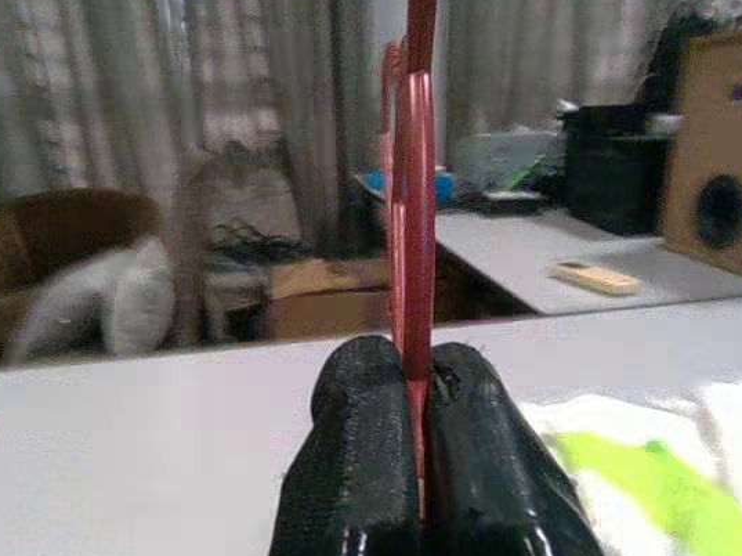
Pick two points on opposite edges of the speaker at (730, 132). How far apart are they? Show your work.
Physical size ≈ 34.1 cm
Endpoints: (730, 32), (730, 269)
Size in pixels = 269 − 32 = 237 px
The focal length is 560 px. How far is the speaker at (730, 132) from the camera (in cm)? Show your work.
Depth = focal length × physical size ÷ size in pixels = 560 × 34.1 ÷ 237 = 80.6 cm
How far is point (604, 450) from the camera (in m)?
0.355
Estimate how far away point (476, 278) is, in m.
0.876
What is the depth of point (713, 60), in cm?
82.1
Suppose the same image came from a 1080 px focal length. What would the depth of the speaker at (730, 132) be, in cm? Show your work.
Depth = focal length × physical size ÷ size in pixels = 1080 × 34.1 ÷ 237 = 155.4 cm
